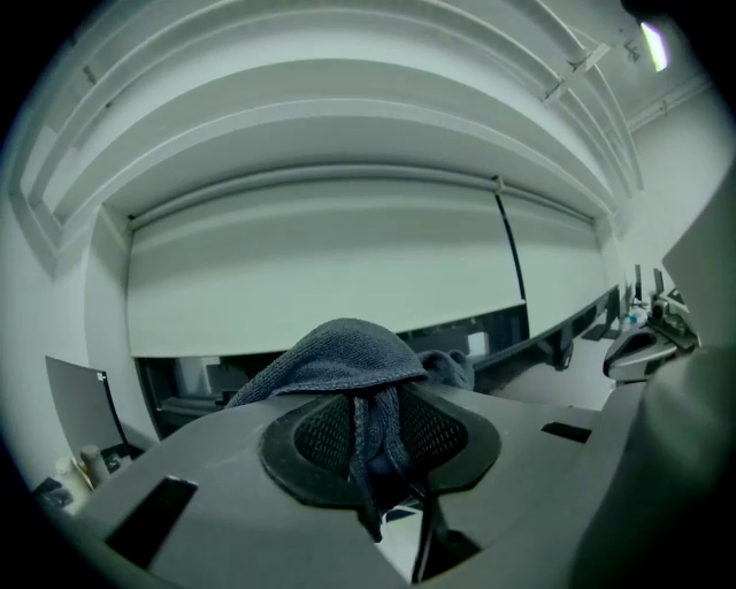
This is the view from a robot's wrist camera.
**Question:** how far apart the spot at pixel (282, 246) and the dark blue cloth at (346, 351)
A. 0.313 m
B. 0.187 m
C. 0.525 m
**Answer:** C

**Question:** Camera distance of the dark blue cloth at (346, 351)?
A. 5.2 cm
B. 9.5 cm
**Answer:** B

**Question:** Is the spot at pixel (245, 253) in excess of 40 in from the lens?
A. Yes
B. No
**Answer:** B

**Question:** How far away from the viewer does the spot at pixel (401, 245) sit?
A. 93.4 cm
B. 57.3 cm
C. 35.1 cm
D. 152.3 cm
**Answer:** B

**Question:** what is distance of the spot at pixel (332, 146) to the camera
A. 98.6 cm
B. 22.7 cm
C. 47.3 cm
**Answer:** C

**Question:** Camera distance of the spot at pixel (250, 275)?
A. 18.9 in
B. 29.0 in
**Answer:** A

